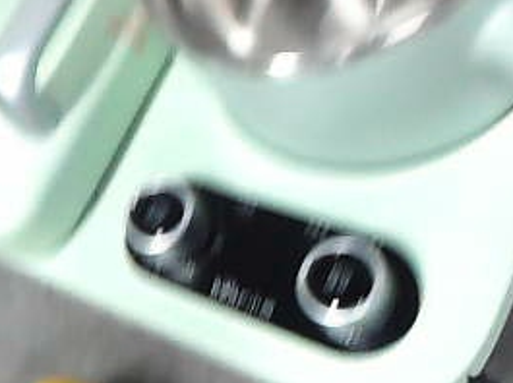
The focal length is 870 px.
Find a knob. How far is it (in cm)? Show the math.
Position in the image: (345, 279)
Edges: (310, 250), (384, 324)
Span in pixels = √((384 - 310)² + (324 - 250)²) = 105 px
True span ≈ 3.8 cm
Distance from the camera = focal length · true span / span in pixels = 870 · 3.8 / 105 = 31.5 cm
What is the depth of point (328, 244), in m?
0.331
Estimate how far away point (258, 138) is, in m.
0.371
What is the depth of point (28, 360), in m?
0.458
